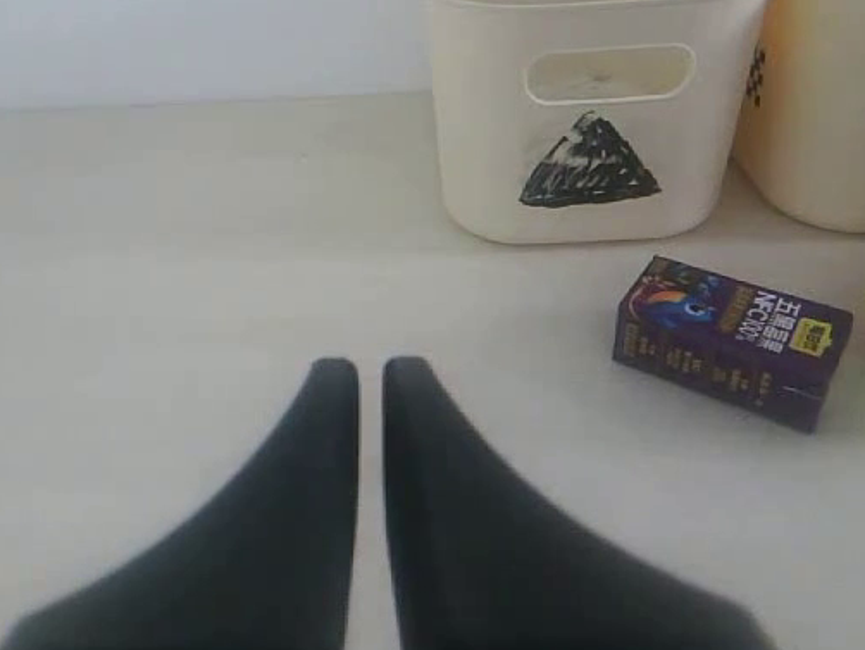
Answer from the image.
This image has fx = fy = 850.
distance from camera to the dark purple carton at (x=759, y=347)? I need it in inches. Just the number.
14.0

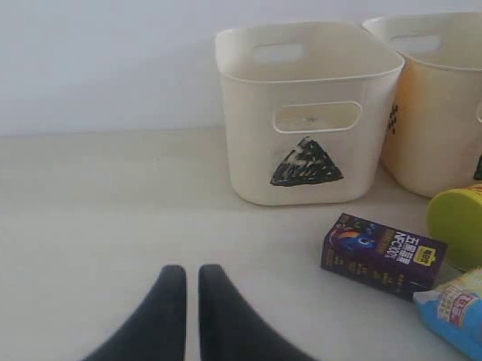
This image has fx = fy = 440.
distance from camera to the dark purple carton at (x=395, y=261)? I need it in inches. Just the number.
13.9

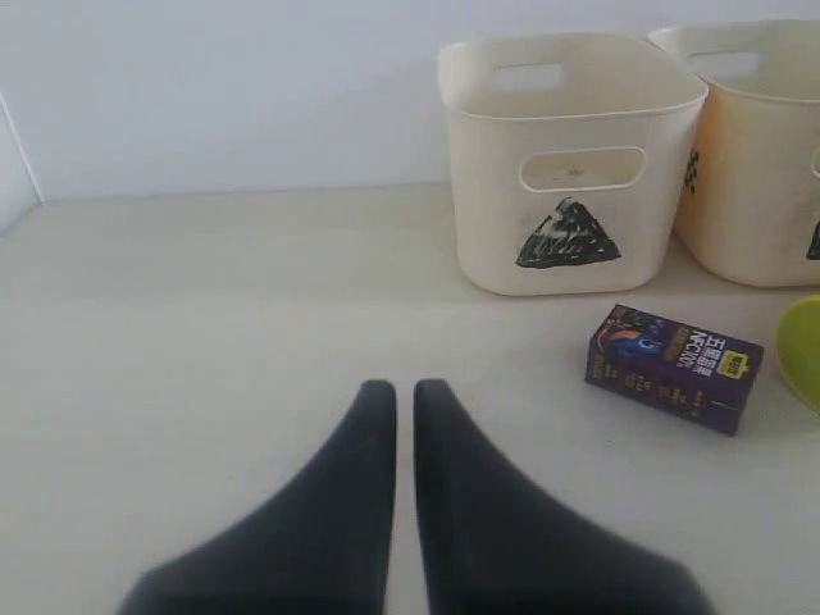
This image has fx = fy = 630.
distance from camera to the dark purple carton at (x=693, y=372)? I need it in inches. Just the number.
14.0

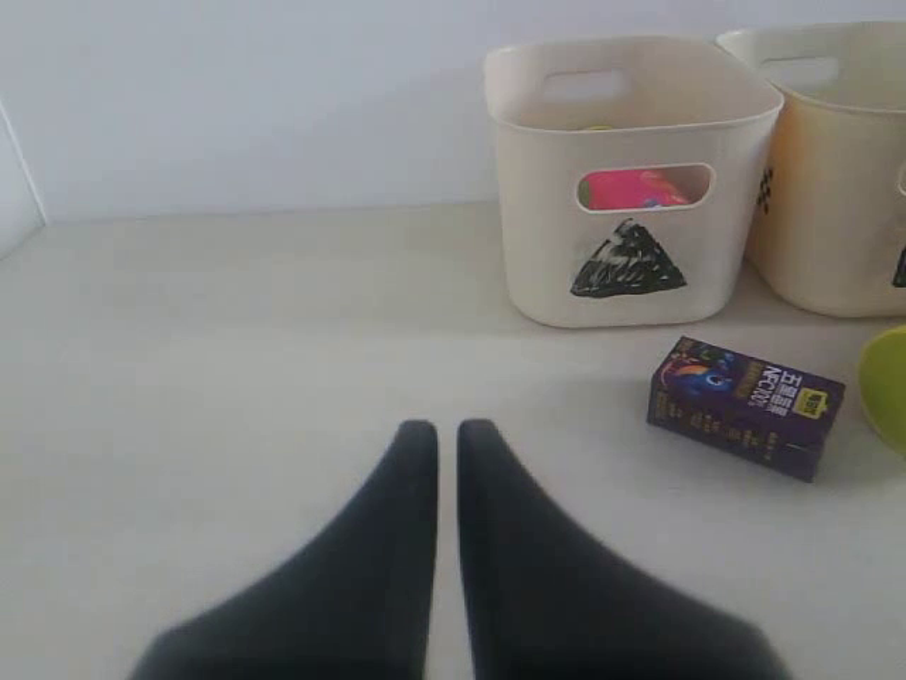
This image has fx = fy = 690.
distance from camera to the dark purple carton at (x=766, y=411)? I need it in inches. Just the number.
14.0

